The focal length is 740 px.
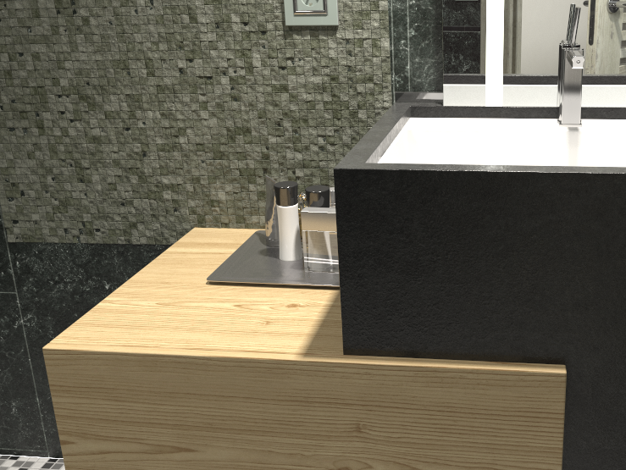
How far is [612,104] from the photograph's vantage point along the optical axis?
1.54 m

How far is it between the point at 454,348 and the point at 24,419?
156cm

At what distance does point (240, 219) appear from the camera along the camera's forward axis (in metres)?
1.91

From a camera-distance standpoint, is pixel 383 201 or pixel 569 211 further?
pixel 383 201

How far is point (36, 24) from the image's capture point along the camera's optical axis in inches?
73.8

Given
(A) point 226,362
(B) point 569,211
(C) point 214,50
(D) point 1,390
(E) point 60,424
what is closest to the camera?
(B) point 569,211

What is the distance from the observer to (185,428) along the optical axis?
53.4 inches

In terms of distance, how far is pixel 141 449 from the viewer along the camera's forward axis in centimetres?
140

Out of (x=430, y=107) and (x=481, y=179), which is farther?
(x=430, y=107)

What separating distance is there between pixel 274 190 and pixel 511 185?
2.20ft

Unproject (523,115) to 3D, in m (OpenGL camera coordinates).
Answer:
(0.47, 0.27, -1.60)

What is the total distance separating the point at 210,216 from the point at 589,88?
3.21ft

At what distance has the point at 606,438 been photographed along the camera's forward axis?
118 centimetres

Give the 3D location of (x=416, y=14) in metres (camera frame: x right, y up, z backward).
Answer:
(0.23, 0.49, -1.63)

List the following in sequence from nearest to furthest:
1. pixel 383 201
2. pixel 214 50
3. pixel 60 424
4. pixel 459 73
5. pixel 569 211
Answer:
pixel 569 211 → pixel 383 201 → pixel 60 424 → pixel 459 73 → pixel 214 50

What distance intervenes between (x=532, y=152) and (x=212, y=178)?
0.81 meters

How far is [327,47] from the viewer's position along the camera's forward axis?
5.60ft

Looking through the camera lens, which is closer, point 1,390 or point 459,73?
point 459,73

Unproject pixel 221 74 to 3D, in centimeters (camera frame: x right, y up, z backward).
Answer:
(-21, 38, -180)

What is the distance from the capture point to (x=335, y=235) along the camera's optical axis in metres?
20.3

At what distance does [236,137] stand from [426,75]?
1.60 feet

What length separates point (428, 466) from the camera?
1.26 m

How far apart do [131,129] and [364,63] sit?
61 centimetres
